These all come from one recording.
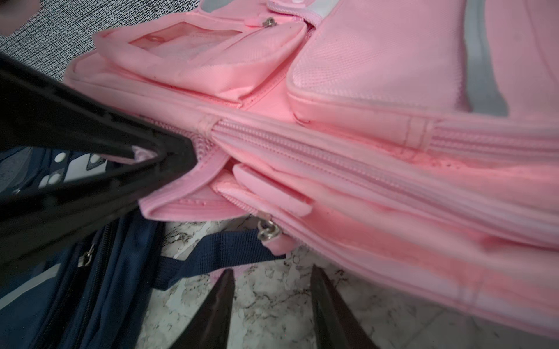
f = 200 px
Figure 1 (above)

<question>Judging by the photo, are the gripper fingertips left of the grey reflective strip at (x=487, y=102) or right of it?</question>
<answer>left</answer>
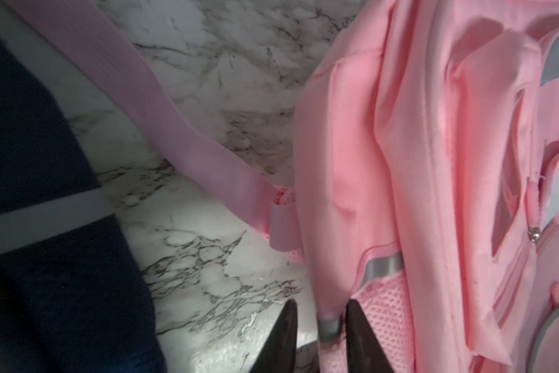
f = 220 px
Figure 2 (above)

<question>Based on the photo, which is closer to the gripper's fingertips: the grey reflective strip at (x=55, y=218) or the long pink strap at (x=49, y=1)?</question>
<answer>the grey reflective strip</answer>
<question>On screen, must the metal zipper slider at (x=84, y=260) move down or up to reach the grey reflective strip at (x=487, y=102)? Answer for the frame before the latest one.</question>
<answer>up</answer>
